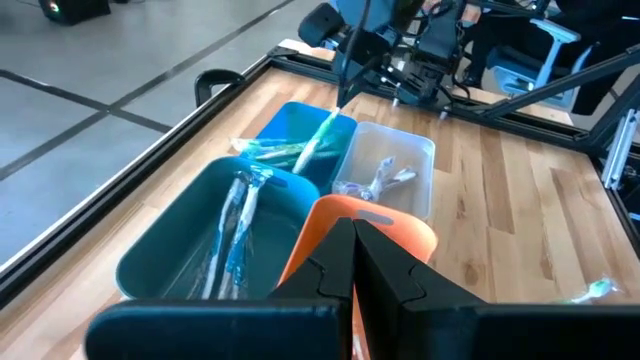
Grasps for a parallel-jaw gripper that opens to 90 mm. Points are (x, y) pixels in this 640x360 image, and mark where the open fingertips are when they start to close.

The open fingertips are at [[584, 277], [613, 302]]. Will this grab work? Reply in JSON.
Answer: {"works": true}

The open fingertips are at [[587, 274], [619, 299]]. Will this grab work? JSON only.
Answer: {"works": true}

